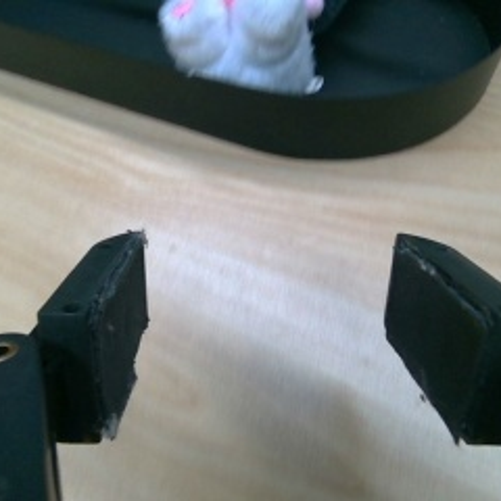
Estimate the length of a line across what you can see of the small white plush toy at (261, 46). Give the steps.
True size ~ 5.0 cm
Endpoints: (168, 46), (312, 46)
Apparent size = 312 - 168 = 144 px
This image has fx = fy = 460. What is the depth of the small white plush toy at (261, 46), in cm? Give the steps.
Distance = focal length * true size / apparent size = 460 * 5.0 / 144 = 16.0 cm
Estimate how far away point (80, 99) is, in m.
0.204
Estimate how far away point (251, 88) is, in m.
0.153
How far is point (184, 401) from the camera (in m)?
0.127
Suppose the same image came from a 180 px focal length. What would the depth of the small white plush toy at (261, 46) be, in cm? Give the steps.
Distance = focal length * true size / apparent size = 180 * 5.0 / 144 = 6.2 cm
